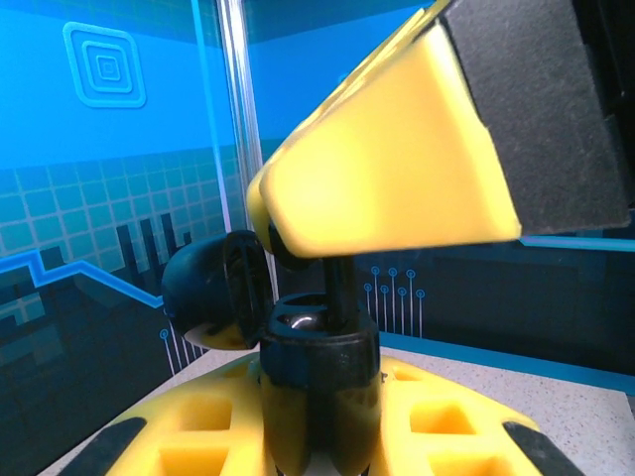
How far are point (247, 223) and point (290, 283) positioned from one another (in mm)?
171

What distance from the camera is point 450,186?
5.8 cm

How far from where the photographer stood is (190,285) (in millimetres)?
65

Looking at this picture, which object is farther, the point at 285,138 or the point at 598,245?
the point at 285,138

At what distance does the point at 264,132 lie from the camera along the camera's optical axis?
829 millimetres

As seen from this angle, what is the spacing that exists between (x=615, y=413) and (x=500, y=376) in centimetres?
15.0

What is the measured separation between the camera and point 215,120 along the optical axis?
0.781 m

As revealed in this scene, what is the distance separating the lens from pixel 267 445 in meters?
0.061

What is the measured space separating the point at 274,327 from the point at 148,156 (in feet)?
2.199

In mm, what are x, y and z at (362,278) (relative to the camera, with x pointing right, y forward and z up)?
(94, 809, -85)

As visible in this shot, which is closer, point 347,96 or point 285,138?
point 347,96

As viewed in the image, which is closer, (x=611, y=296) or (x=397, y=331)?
(x=611, y=296)

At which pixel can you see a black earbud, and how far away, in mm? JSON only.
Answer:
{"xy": [338, 283], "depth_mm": 65}

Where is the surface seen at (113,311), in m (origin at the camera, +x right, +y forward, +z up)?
(-0.324, 0.610, -0.118)

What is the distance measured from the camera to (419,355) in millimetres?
706

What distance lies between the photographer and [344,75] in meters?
0.711

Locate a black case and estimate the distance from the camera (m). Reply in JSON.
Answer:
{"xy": [317, 352], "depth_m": 0.057}

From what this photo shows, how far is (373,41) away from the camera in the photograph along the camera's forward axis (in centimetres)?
67.0

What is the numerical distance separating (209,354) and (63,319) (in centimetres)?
29.6
